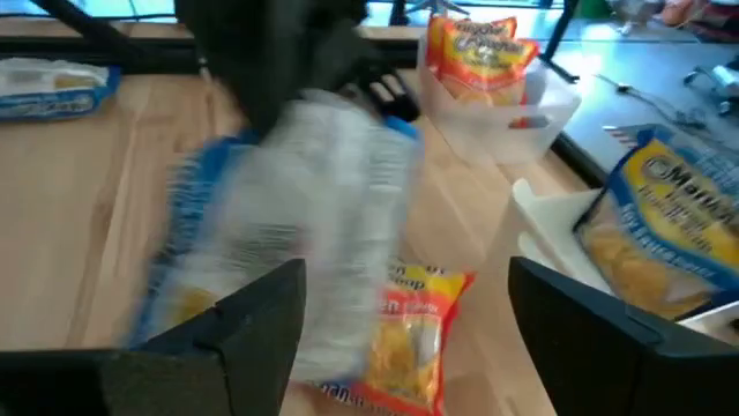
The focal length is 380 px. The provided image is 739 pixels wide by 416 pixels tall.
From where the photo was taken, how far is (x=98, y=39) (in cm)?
46.3

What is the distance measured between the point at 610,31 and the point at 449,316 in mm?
4516

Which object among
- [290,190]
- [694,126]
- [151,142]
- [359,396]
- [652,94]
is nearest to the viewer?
[290,190]

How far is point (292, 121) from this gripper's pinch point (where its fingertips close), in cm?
7.3

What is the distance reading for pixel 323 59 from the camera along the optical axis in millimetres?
169

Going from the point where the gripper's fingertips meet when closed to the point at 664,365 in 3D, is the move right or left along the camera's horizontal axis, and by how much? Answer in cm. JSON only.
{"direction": "right", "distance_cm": 3.3}

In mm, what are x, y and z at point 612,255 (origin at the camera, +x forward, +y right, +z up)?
(323, 204, -41)

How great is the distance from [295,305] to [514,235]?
241 mm

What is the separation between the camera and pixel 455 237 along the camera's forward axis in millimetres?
359

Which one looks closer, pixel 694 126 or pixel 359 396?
pixel 359 396

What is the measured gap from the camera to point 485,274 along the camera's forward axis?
331 mm

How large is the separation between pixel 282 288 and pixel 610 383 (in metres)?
0.067

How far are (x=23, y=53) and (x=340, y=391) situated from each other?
0.576 m

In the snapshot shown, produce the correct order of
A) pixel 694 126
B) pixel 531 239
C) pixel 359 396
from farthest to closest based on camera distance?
pixel 694 126 → pixel 531 239 → pixel 359 396

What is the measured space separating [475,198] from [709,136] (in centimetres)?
291.2

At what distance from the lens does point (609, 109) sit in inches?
99.52

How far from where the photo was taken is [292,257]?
13.8 cm

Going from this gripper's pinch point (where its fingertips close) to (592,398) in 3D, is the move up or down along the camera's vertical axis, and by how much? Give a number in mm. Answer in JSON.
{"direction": "down", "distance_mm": 18}

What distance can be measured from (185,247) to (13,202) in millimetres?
300

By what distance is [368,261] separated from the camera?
0.148 m

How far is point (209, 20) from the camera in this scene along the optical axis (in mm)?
153

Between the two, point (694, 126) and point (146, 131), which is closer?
point (146, 131)

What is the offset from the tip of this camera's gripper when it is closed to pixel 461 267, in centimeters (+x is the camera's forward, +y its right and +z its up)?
(22.4, 6.5, -3.4)

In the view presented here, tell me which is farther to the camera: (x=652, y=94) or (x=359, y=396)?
(x=652, y=94)

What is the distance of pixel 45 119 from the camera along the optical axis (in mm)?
401

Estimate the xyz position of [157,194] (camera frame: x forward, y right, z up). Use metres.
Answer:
(0.348, -0.205, 0.013)

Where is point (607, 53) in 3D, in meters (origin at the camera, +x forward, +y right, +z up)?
(3.311, 2.061, 1.378)
